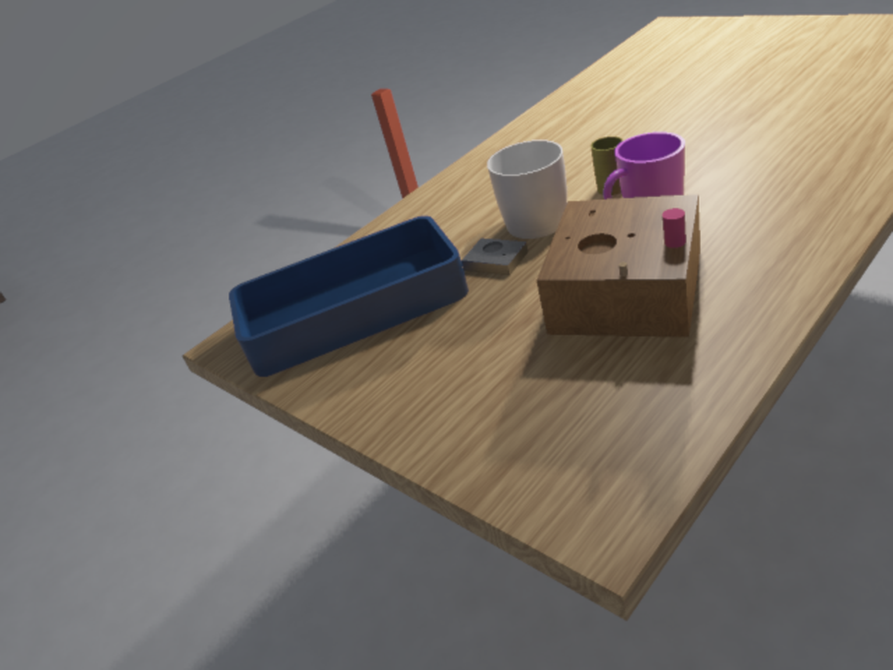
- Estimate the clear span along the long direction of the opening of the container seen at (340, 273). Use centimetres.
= 27
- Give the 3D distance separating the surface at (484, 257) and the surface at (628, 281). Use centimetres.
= 25
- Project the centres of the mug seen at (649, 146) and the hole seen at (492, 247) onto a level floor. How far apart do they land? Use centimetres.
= 23
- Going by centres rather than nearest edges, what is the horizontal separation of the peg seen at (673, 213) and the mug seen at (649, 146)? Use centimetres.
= 22
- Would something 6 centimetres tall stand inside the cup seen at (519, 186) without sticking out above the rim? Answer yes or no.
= Yes.
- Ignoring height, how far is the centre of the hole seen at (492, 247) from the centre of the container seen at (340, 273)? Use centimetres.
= 20
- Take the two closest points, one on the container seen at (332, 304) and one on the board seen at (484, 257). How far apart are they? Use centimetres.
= 1
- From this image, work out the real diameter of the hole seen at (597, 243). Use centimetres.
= 4
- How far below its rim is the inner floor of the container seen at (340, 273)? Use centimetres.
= 5
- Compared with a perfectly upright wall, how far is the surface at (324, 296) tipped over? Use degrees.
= 88
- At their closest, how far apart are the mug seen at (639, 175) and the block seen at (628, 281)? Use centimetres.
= 5
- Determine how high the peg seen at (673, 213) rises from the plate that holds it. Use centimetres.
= 3
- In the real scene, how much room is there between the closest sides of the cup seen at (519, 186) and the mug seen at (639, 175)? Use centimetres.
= 5
